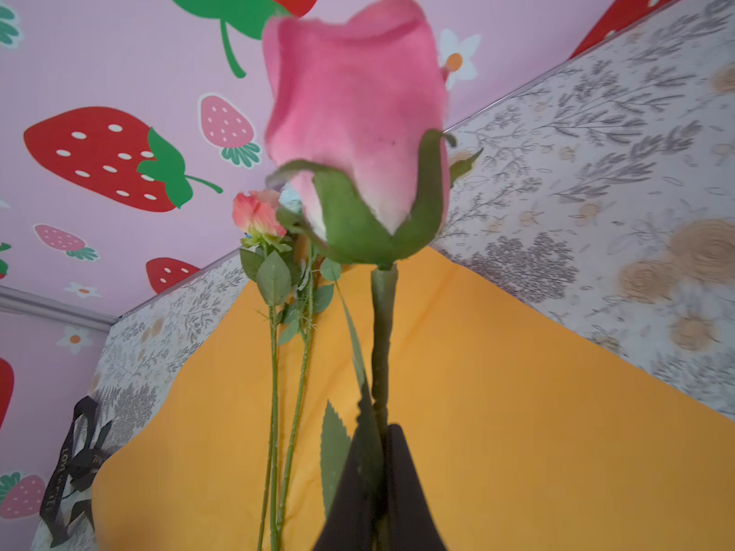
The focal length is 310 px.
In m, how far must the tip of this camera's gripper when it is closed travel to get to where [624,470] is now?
0.185

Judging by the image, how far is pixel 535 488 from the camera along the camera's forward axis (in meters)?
0.203

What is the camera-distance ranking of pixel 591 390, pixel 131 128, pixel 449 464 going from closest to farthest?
pixel 591 390 → pixel 449 464 → pixel 131 128

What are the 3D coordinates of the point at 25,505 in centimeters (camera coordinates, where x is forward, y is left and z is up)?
(61.8, 63.9, -40.4)

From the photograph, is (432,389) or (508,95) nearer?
(432,389)

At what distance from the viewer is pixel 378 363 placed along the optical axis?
0.301ft

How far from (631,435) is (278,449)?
1.011ft

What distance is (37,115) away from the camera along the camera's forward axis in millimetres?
380

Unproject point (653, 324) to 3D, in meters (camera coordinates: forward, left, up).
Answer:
(0.199, -0.191, -0.031)

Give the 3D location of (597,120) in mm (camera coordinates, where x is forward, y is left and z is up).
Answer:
(272, -213, 134)

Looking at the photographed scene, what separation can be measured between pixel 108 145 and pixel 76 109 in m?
0.048

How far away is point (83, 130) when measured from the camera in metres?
0.398

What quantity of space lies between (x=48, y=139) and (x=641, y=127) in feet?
2.159

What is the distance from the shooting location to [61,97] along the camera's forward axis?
36.4cm

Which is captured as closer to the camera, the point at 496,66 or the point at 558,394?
the point at 558,394

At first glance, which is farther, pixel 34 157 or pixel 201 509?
pixel 34 157

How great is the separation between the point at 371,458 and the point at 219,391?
419 millimetres

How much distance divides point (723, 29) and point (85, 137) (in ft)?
2.222

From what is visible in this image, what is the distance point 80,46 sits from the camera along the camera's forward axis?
0.323m

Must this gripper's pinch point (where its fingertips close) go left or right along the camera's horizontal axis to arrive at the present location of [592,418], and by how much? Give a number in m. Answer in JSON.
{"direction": "right", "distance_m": 0.145}

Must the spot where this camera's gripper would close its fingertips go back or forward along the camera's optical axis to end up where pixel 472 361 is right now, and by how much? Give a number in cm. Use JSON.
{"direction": "forward", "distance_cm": 16.0}

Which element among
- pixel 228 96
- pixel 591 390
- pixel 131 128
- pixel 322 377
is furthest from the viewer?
pixel 131 128

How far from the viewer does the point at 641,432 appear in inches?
7.23

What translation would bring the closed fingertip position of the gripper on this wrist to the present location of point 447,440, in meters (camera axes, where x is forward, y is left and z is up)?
(0.149, -0.060, -0.073)

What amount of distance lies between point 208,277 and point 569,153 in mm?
574

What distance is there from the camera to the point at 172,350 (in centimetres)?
55.1

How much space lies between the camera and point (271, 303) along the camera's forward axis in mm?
381
